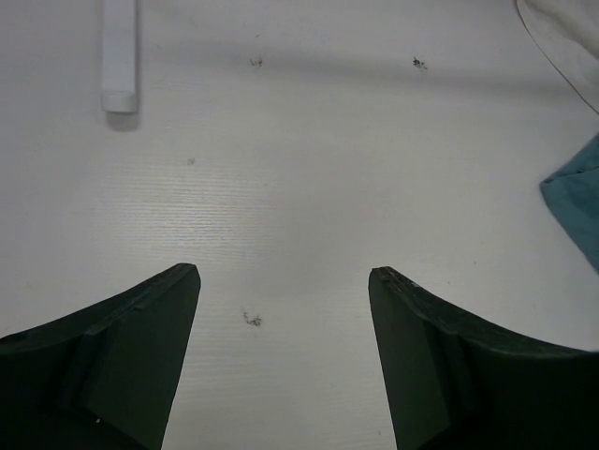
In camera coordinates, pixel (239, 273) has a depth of 33.1 cm.
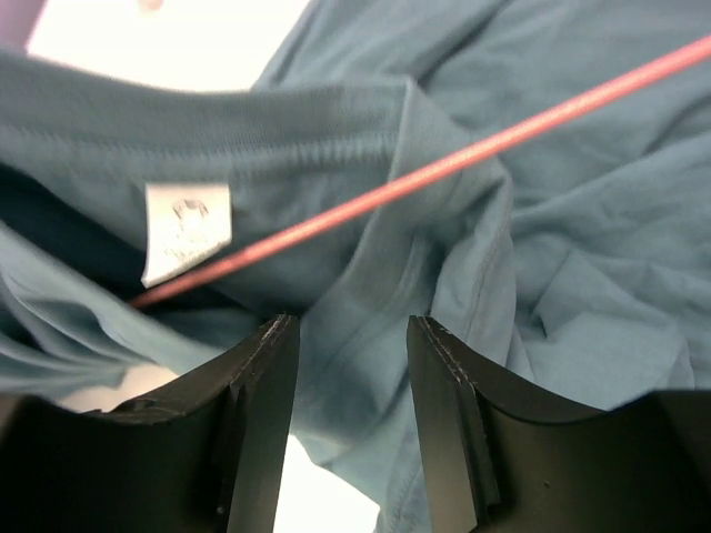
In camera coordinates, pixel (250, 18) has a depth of 32.8 cm.
